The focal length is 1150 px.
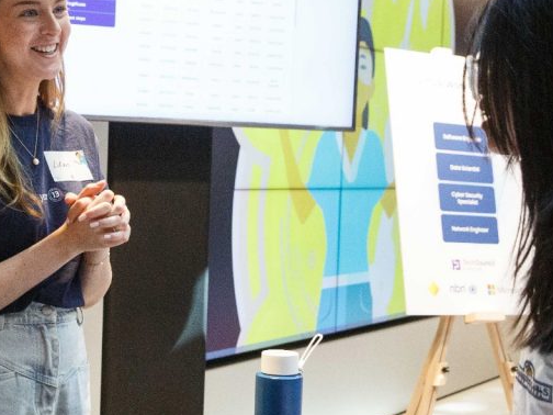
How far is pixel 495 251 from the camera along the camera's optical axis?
3.93m

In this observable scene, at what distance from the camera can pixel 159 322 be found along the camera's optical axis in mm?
3151

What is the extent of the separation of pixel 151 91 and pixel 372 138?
10.4ft

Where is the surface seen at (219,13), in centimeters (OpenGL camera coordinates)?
(-15, 52, -305)

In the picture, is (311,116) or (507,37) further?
(311,116)

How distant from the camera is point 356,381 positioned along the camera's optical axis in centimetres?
596

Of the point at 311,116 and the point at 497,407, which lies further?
the point at 497,407

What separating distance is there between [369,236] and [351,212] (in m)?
0.25

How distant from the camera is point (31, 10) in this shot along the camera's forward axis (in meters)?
1.97

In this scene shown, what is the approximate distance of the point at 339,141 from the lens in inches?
224

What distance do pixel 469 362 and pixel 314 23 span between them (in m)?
4.52

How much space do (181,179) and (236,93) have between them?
0.92 ft

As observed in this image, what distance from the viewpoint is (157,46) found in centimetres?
295

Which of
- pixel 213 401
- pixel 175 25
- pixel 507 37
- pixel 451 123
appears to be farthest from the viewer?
pixel 213 401

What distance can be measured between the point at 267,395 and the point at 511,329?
847mm

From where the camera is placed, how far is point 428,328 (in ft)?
22.4

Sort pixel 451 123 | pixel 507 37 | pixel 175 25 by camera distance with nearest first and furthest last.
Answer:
1. pixel 507 37
2. pixel 175 25
3. pixel 451 123

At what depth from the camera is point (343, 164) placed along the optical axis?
18.9ft

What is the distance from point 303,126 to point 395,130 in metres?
0.57

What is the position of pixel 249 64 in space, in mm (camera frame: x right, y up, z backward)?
(-73, 388, -3112)

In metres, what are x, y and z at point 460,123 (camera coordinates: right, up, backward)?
(0.61, 0.28, -3.92)

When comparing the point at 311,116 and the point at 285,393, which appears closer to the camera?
the point at 285,393

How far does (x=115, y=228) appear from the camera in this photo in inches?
72.7
